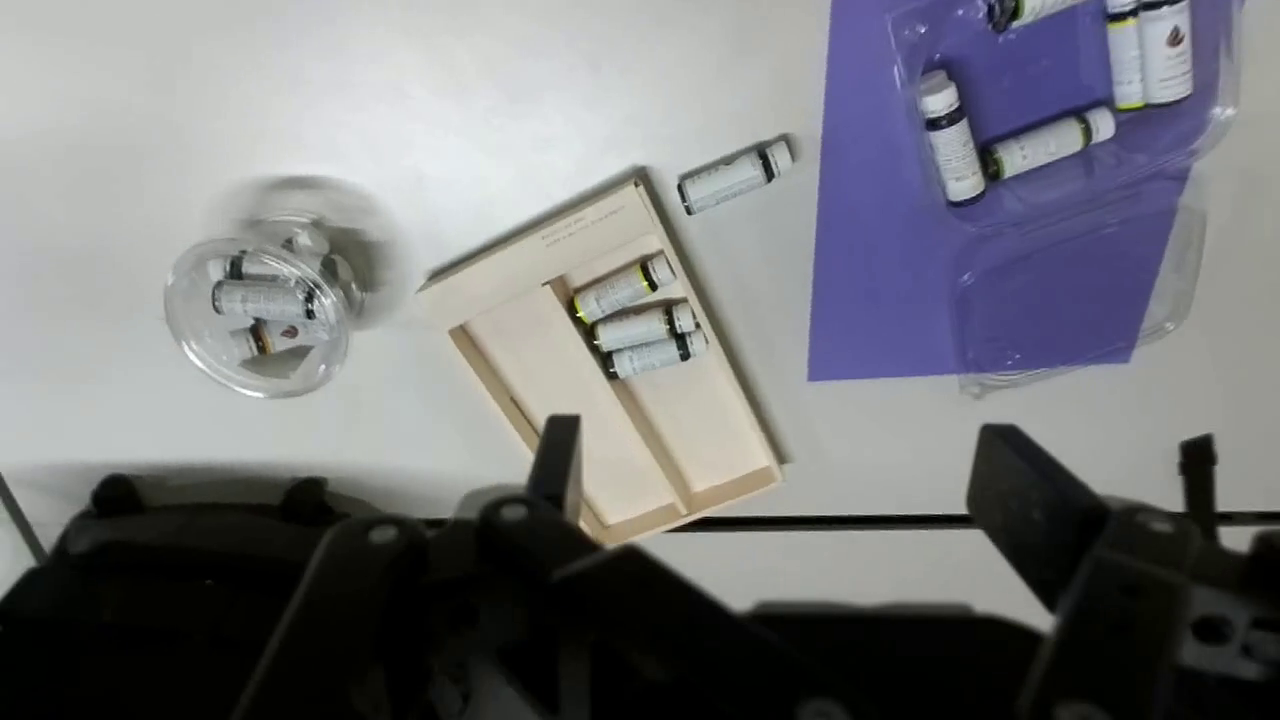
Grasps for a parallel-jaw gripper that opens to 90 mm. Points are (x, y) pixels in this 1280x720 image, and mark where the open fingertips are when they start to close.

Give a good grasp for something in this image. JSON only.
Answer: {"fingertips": [[902, 152], [973, 119]]}

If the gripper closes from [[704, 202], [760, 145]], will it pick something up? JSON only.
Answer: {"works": false, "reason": "too_narrow"}

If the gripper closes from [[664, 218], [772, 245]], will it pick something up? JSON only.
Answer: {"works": false, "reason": "misses"}

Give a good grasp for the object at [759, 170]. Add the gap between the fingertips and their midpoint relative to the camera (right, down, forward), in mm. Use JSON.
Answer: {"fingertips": [[722, 144], [743, 202]], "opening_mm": 44, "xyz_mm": [62, -131, 507]}

